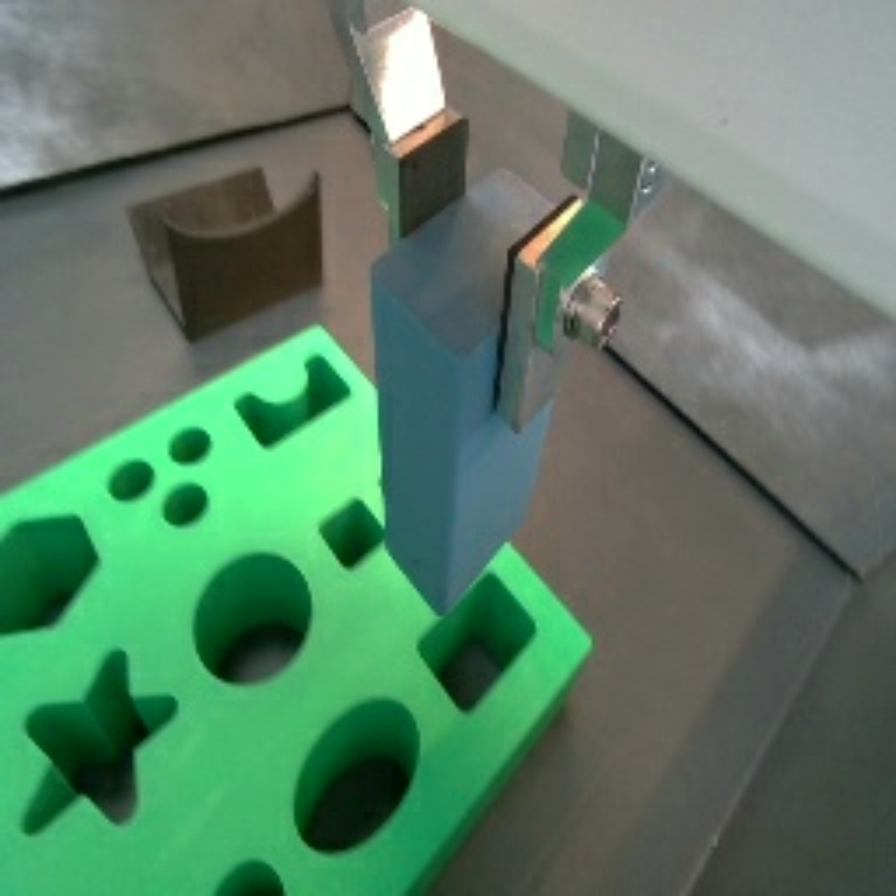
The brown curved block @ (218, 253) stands 68 mm high.
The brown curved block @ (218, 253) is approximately 141 mm in width.
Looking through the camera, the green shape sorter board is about 283 mm away.
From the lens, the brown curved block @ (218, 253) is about 399 mm away.
